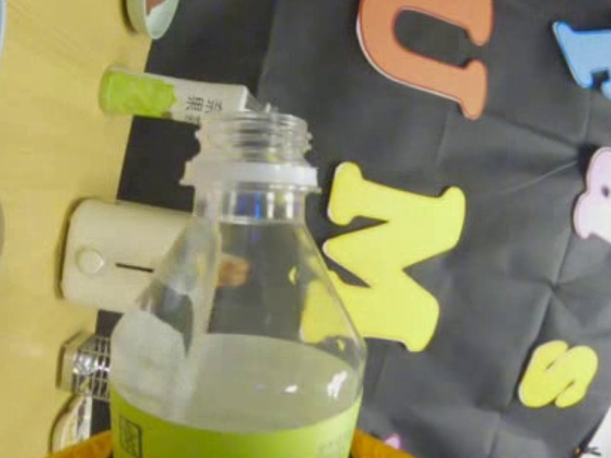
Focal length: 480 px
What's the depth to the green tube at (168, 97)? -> 50.5 cm
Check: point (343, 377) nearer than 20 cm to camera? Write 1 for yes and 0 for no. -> 1
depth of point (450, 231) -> 91.7 cm
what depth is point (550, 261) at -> 97.8 cm
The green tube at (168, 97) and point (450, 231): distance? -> 62.7 cm
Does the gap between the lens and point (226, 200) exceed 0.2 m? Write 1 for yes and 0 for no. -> 0
